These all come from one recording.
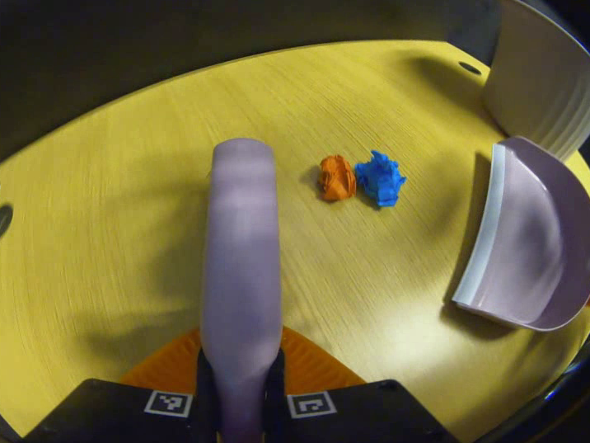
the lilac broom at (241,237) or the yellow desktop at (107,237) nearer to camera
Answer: lilac broom
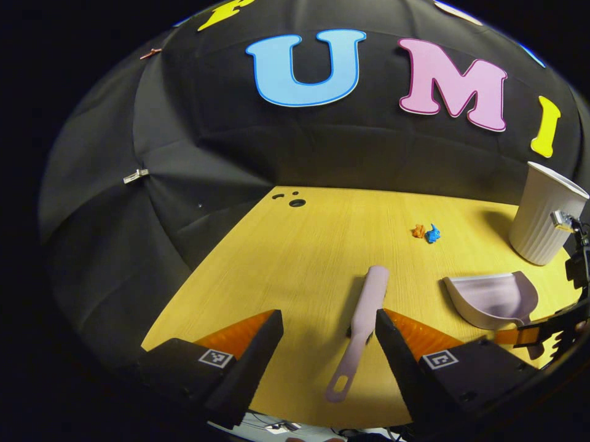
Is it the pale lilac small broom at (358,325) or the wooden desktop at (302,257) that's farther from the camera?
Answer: wooden desktop
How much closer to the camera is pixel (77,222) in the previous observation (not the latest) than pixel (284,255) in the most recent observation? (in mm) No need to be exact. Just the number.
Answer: 245
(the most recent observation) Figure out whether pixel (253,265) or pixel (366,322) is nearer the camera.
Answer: pixel (366,322)
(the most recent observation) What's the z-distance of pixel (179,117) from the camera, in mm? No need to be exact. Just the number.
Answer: 539
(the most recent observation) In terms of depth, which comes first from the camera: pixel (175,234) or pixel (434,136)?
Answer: pixel (434,136)
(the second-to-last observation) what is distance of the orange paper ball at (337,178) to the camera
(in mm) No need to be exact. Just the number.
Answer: 200
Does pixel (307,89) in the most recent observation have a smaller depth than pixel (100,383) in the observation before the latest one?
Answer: No.
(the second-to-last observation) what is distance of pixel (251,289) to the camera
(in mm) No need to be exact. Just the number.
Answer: 105
